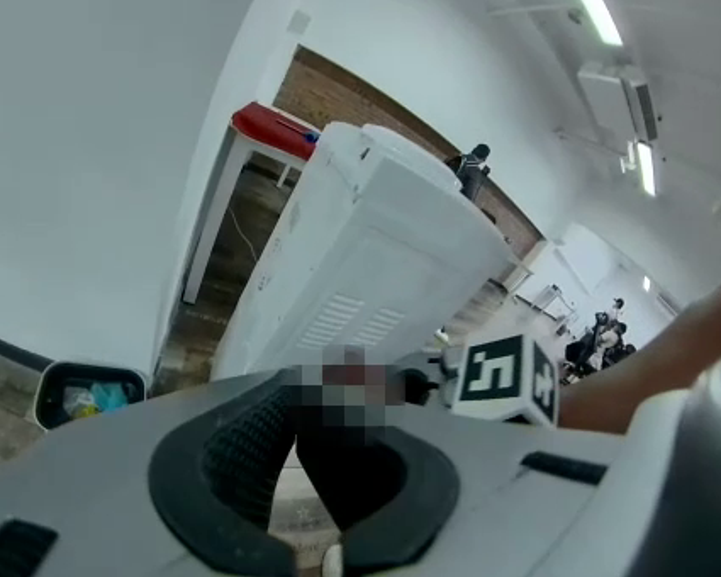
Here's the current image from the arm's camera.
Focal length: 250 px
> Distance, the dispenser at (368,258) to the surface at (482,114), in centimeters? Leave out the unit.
316
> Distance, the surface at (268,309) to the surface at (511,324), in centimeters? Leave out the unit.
356
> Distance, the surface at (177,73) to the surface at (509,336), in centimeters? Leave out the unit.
40
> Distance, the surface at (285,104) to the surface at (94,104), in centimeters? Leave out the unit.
240
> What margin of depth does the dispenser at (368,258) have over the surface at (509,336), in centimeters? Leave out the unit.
9
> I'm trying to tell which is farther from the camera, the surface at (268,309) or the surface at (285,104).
surface at (285,104)
